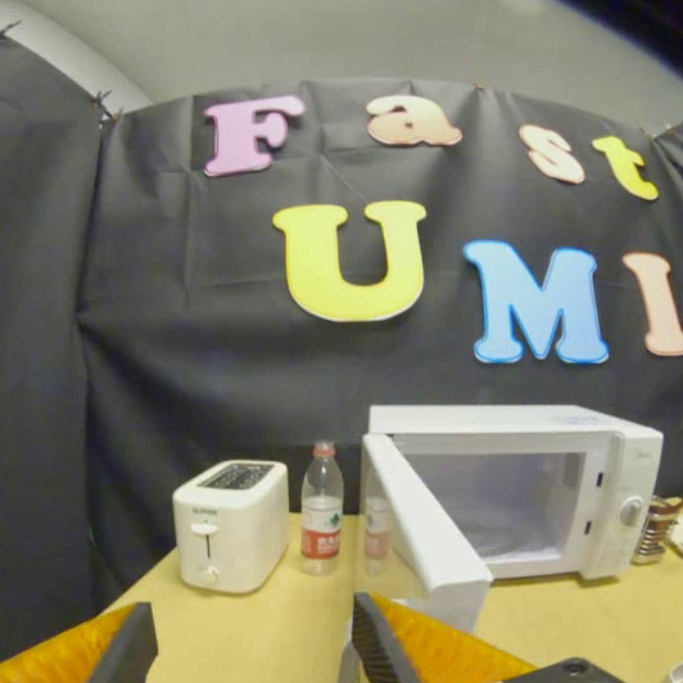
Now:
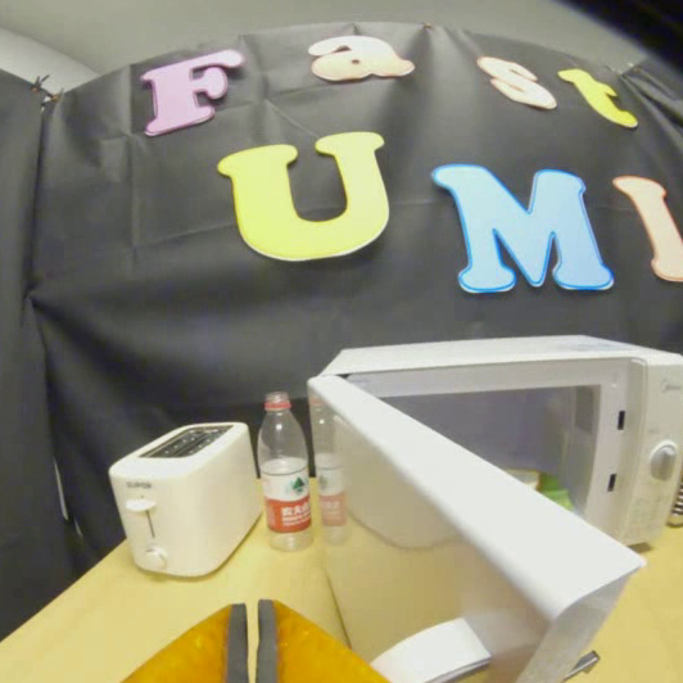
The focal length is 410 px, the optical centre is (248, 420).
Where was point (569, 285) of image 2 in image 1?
[569, 359]
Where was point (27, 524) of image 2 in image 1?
[54, 537]
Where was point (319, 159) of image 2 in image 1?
[366, 224]
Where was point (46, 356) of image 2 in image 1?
[89, 378]
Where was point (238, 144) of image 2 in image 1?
[292, 198]
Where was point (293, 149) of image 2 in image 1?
[343, 211]
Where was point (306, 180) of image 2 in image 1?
[352, 244]
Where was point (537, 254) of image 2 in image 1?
[544, 329]
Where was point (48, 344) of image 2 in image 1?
[90, 367]
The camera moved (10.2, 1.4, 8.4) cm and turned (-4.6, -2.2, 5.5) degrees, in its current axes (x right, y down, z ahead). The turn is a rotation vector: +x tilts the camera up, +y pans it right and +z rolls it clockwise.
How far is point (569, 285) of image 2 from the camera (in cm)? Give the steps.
In image 1: (569, 359)
Lens distortion: too large to triangulate
Estimated depth ≈ 58.4 cm
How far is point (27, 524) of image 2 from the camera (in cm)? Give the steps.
In image 1: (54, 537)
Lens distortion: too large to triangulate
Estimated depth ≈ 77.2 cm
